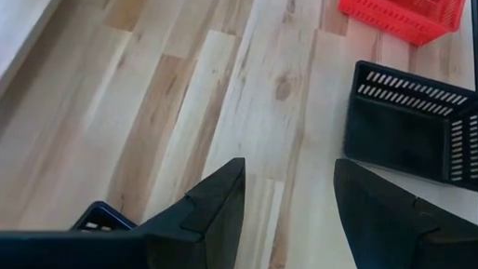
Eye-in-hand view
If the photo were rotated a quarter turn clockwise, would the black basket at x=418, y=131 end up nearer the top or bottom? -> bottom
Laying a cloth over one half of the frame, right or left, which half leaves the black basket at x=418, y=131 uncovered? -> left
